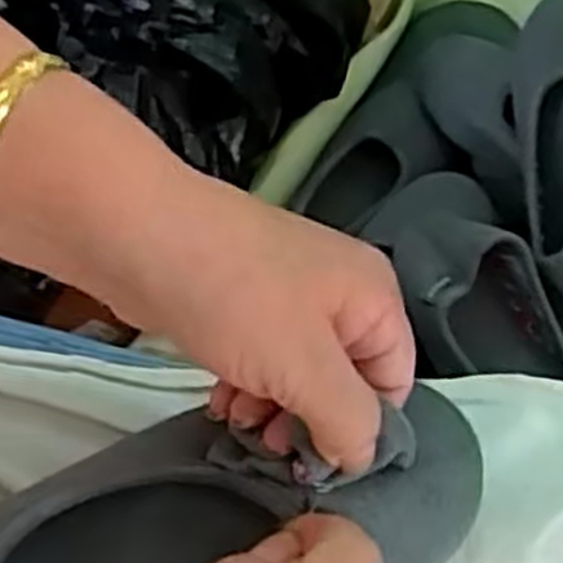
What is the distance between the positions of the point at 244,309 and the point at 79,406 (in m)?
0.13

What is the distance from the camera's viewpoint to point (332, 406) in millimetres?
315

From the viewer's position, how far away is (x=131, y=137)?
31.2cm

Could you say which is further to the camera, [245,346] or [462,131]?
[462,131]

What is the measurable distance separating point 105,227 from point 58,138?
28mm

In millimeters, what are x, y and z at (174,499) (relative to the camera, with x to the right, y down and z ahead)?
(-38, 78, 364)

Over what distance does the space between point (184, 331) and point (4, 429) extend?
0.13m

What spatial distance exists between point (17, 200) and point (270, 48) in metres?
0.49

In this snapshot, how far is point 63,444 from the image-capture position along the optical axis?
15.81 inches

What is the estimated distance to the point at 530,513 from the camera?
0.37 m

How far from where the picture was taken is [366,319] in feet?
1.08

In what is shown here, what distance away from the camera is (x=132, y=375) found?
1.382 ft

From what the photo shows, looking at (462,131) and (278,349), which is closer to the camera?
(278,349)

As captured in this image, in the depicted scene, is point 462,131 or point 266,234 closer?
point 266,234

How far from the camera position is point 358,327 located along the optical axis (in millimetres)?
328

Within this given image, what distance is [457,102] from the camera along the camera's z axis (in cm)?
80.1

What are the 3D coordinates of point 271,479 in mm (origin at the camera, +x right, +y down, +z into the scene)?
(-4, 69, 351)

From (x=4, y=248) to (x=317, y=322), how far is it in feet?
0.33

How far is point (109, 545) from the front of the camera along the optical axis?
1.190ft

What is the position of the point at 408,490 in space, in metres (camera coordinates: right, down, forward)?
(0.045, 0.074, 0.350)

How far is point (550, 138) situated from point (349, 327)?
0.47 metres
